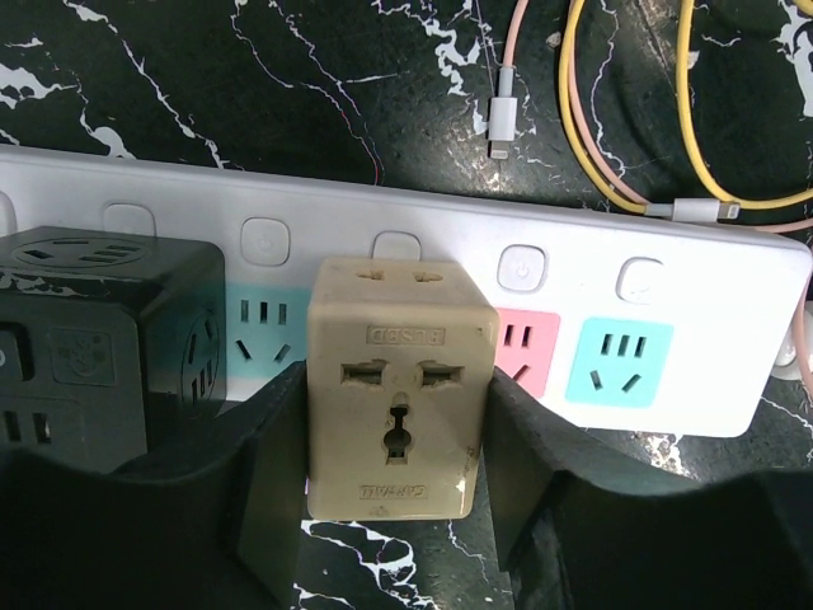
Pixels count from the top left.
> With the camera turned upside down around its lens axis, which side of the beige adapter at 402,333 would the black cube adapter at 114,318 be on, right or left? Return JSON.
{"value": "right"}
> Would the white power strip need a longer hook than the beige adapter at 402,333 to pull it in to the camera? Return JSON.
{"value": "yes"}
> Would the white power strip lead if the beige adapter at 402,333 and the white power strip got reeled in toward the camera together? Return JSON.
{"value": "no"}
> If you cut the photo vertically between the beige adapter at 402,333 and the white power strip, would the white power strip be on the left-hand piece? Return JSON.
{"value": "no"}
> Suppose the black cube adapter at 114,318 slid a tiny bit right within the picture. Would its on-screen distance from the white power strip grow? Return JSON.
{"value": "no"}
